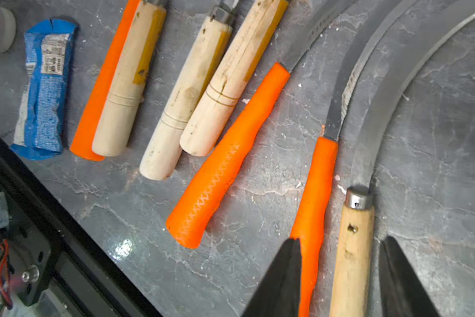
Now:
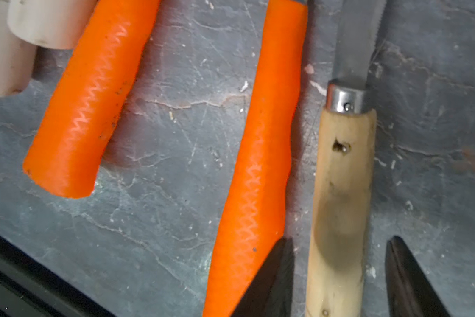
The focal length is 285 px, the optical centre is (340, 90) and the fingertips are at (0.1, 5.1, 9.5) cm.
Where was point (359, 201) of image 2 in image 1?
[363, 264]
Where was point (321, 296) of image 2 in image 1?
out of view
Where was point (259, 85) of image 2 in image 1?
[308, 186]
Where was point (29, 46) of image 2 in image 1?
[184, 153]
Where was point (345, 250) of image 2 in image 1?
[353, 296]
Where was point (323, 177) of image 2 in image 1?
[341, 246]
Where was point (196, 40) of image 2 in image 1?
[273, 154]
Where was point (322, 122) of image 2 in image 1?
[343, 211]
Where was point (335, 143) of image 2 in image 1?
[349, 226]
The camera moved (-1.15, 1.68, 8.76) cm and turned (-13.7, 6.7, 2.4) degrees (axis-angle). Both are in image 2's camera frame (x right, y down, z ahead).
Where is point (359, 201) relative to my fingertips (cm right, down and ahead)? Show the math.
Same point in image 1: (363, 264)
Lens distortion: small
Corrected for the turn = (363, 264) rotated by (13.7, -6.7, -2.4) degrees = (334, 180)
Disparity in x = 334 − 359 = -25 px
Pixels from centre = 334 − 340 = -6 px
Depth = (focal length × move right − pixels from centre × move ahead) / disparity = (285 × (-1.15) − (-6) × 8.76) / (-25) = (-327.75 − (-52.56)) / (-25) = -275.19 / (-25) = 11.0 cm
Right of the camera ≈ 0.8 cm
Down from the camera ≈ 4.0 cm
From the fingertips = (right, down, depth) − fingertips = (0.8, 4.0, 11.0) − (0.1, 5.1, 9.5) = (0.7, -1.1, 1.5) cm
Would closing now pinch that exact spot? no
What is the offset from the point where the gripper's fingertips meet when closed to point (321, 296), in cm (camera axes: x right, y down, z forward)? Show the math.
Same point in image 1: out of view, so can't triangulate
Depth by eye ≈ 10.8 cm
Right of the camera ≈ -0.7 cm
Down from the camera ≈ 7.3 cm
From the fingertips = (right, down, depth) − fingertips = (-0.7, 7.3, 10.8) − (0.1, 5.1, 9.5) = (-0.8, 2.2, 1.3) cm
Would closing now pinch that exact spot? no
